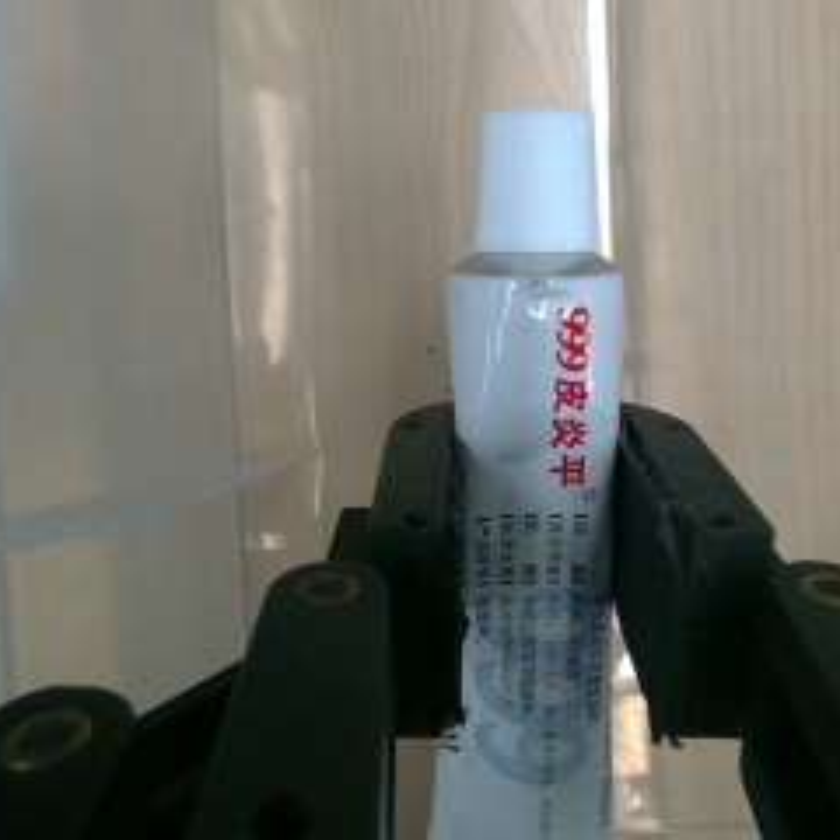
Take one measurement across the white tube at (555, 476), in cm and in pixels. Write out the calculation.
Actual size: about 1.7 cm
Edge pixels: (467, 474), (610, 478)
Apparent size = sqrt((610 - 467)^2 + (478 - 474)^2) = 143 px
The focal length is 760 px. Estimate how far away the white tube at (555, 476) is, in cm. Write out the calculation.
Depth = focal length * actual size / apparent size = 760 * 1.7 / 143 = 9.0 cm
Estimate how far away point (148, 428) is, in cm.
17.4
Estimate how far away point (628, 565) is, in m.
0.091
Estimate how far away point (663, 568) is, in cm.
8.0
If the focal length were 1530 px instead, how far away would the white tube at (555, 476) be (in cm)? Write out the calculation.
Depth = focal length * actual size / apparent size = 1530 * 1.7 / 143 = 18.2 cm
